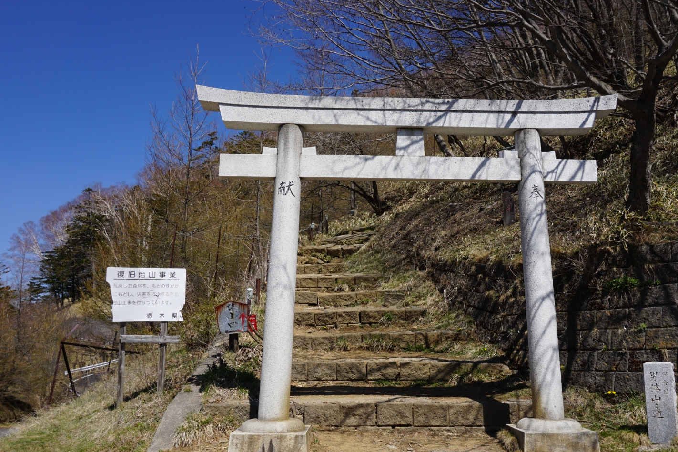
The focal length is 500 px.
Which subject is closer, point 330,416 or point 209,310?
point 330,416

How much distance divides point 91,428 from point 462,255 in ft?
19.0

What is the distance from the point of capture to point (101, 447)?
5.83 m

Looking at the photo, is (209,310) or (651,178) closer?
(651,178)

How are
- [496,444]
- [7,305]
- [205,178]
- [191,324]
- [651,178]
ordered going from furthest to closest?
[7,305] > [205,178] > [191,324] > [651,178] > [496,444]

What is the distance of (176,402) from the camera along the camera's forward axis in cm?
595

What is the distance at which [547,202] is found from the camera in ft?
26.9

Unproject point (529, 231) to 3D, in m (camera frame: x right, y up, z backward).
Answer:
(1.98, -0.06, -5.07)

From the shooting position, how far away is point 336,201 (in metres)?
20.6

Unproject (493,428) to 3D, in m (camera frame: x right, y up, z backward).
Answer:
(1.64, -2.14, -5.14)

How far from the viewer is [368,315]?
25.3 feet

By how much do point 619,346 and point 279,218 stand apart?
386 centimetres

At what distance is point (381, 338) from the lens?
6.97m

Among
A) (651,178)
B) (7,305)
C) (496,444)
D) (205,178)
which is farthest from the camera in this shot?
(7,305)

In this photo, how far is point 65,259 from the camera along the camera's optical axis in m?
33.1

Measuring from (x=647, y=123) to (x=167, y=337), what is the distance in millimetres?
6487

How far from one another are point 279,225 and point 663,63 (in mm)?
4340

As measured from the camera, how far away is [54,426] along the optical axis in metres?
7.64

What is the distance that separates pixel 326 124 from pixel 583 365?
3919 millimetres

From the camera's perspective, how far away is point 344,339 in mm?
7035

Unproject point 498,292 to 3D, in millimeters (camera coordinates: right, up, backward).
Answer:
(2220, -929, -6826)

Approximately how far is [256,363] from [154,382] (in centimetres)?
183
